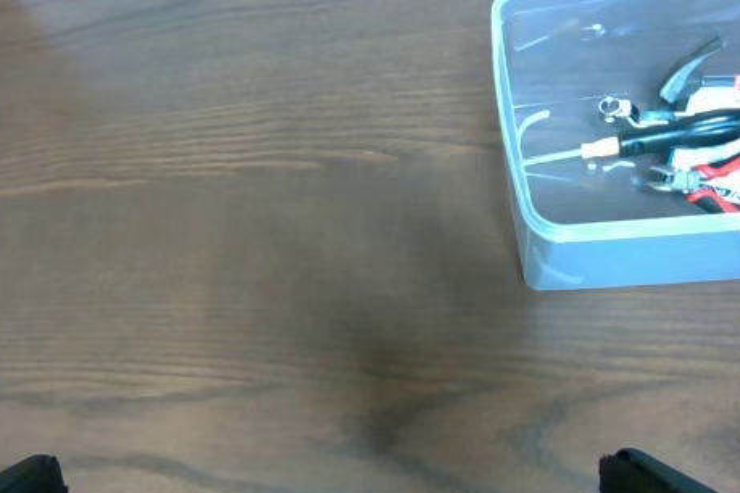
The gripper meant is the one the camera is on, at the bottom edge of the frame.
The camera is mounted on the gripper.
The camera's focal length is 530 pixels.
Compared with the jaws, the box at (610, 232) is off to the right.
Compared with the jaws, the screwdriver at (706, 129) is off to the right.
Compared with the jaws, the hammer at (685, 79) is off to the right.
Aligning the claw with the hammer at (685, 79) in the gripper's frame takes 22.7 cm right and 4.6 cm up.
